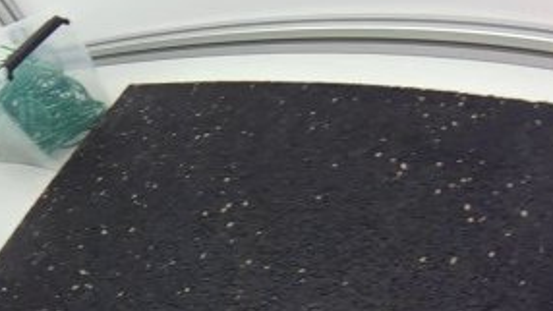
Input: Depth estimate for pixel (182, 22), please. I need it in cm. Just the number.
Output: 69.0
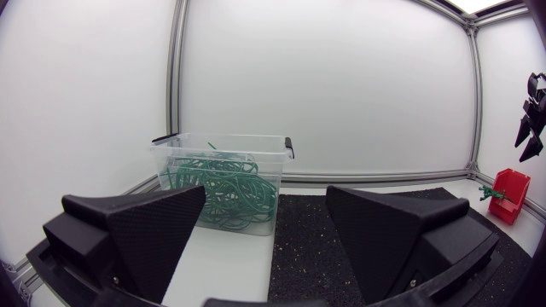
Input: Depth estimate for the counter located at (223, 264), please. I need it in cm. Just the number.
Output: 26.0
